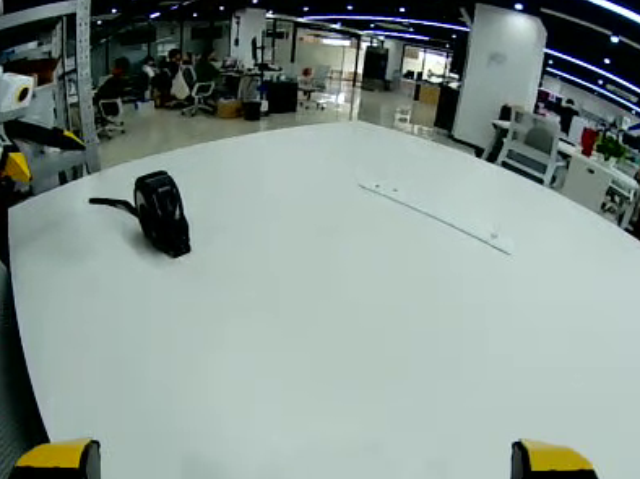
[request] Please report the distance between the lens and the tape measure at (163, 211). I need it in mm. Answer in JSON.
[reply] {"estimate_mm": 374}
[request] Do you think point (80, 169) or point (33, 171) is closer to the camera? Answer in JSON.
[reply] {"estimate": "point (33, 171)"}
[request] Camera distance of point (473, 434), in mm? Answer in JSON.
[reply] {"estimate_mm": 224}
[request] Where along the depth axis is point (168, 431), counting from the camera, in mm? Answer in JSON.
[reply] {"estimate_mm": 200}
